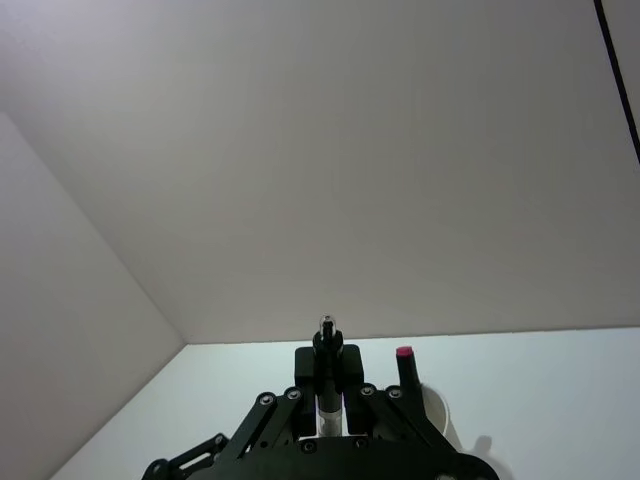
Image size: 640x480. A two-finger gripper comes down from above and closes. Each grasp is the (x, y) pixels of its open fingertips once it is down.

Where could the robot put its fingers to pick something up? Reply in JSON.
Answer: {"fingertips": [[396, 381], [435, 381]]}

